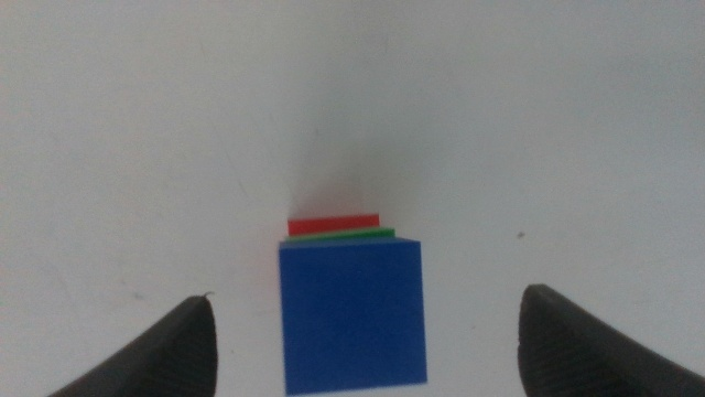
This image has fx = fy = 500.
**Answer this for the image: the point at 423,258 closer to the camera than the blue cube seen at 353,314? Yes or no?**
No.

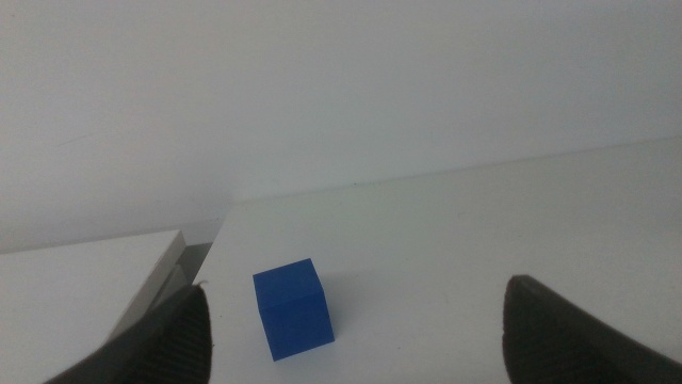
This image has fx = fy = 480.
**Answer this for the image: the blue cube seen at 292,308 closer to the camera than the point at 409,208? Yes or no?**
Yes.

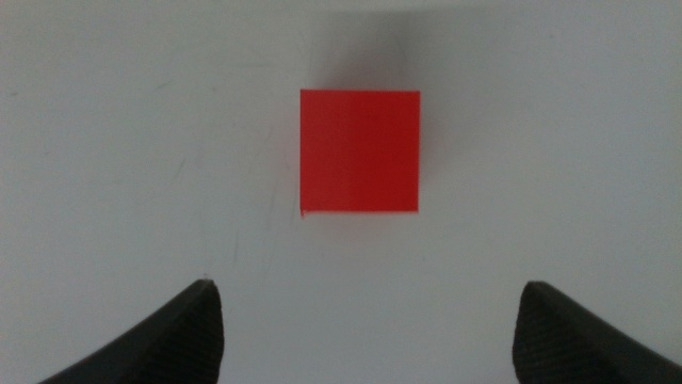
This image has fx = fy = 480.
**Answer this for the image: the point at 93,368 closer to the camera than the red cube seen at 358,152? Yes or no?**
Yes.

